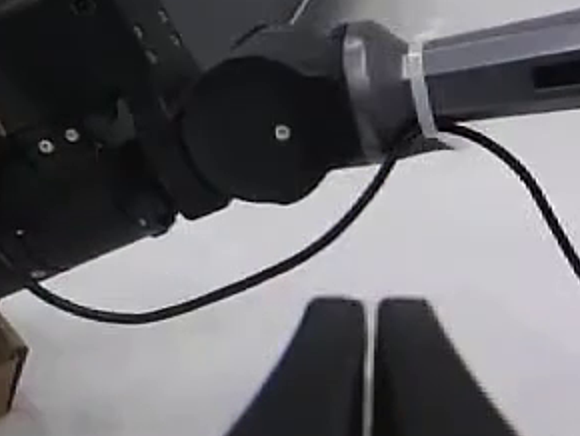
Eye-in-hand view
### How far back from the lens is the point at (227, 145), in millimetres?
Estimated at 389 mm.

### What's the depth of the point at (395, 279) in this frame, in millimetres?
It's about 753 mm away.

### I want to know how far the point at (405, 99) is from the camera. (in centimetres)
Roughly 38.4 cm from the viewpoint.

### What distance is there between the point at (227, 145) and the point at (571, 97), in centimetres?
I get 13.4 cm.

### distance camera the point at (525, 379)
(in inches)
I'd say 26.6 in.

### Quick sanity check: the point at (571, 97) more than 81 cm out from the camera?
No

